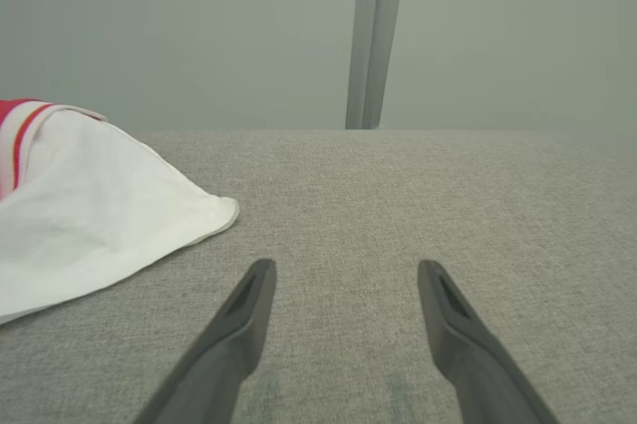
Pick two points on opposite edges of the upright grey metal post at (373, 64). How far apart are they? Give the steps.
Actual span ≈ 6.2 cm
Endpoints: (350, 62), (388, 66)
Span in pixels = √((388 − 350)² + (66 − 62)²) = 38 px
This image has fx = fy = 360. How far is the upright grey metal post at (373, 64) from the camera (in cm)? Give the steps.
Depth = focal length × actual span ÷ span in pixels = 360 × 6.2 ÷ 38 = 58.7 cm
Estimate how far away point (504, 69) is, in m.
0.612
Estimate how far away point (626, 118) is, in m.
0.738
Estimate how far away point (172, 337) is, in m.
0.134
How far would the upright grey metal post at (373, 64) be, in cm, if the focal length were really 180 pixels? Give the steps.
Depth = focal length × actual span ÷ span in pixels = 180 × 6.2 ÷ 38 = 29.4 cm
